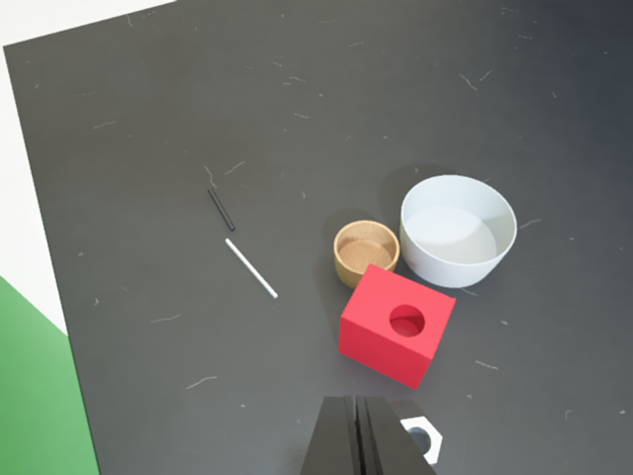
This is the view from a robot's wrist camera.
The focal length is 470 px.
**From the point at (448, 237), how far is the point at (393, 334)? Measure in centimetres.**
approx. 16.1 cm

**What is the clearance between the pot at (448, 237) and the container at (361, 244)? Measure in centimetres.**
approx. 0.7 cm

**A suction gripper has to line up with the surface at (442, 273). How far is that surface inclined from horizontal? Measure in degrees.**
approx. 84 degrees

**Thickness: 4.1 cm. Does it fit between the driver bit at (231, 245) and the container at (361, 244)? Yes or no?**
yes

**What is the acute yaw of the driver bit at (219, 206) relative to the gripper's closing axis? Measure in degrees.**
approx. 60 degrees

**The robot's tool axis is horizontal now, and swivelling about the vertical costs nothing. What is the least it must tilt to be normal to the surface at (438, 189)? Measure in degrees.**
approx. 6 degrees

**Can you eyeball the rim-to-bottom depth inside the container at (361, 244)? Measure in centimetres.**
approx. 2.7 cm

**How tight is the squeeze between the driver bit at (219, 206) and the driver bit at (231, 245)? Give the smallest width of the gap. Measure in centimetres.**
approx. 1.0 cm

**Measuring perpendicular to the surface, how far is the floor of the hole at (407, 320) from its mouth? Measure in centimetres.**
approx. 2.5 cm

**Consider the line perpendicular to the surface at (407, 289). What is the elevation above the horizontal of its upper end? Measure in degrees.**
approx. 90 degrees

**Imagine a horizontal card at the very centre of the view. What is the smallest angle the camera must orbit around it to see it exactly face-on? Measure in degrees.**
approx. 35 degrees

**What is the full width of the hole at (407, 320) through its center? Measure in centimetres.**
approx. 2.6 cm

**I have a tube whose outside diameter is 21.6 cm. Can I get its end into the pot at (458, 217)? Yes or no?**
no

